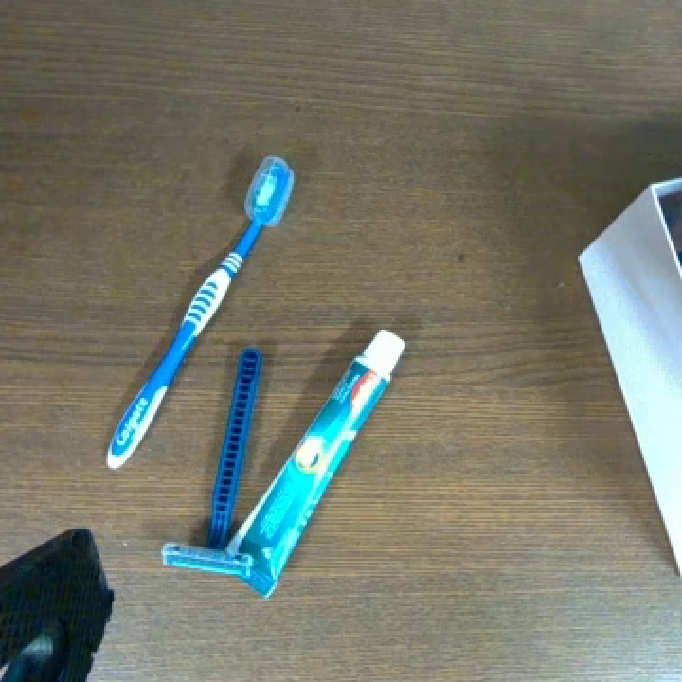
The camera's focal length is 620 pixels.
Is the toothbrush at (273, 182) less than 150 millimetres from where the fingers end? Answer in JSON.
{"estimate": false}
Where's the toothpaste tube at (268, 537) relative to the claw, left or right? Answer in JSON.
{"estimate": "left"}
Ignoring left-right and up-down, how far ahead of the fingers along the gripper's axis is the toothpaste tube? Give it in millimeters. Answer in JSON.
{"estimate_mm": 160}
